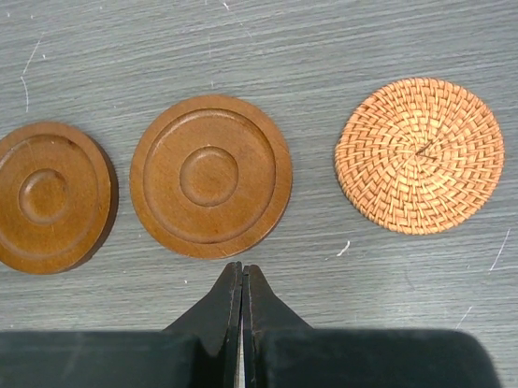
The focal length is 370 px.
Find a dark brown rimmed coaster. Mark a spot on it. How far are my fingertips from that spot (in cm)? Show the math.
Where the fingertips would meet: pixel (242, 272), depth ~ 14.9 cm
Dark brown rimmed coaster: pixel (45, 208), depth ~ 26.2 cm
Forward = object depth - fingertip depth = 26.2 - 14.9 = 11.3 cm
Right of the fingertips ~ -14.3 cm
Down from the fingertips ~ -3.3 cm
Straight-line distance = sqrt(forward**2 + right**2 + down**2) = sqrt(11.3**2 + (-14.3)**2 + (-3.3)**2) = 18.5 cm
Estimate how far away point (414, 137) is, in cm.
22.6
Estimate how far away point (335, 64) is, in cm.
24.3
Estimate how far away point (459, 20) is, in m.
0.23
